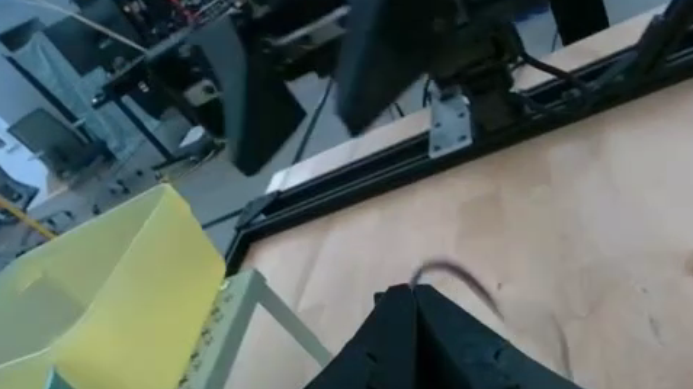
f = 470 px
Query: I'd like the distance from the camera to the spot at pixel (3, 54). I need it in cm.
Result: Around 503.2 cm.
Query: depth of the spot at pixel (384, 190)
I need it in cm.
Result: Around 56.1 cm.
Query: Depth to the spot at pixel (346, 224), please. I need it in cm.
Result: Around 55.7 cm.
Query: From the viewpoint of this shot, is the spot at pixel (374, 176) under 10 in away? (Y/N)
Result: N.
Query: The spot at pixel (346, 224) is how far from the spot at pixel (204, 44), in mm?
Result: Around 367 mm.
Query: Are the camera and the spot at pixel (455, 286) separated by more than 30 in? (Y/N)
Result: N.
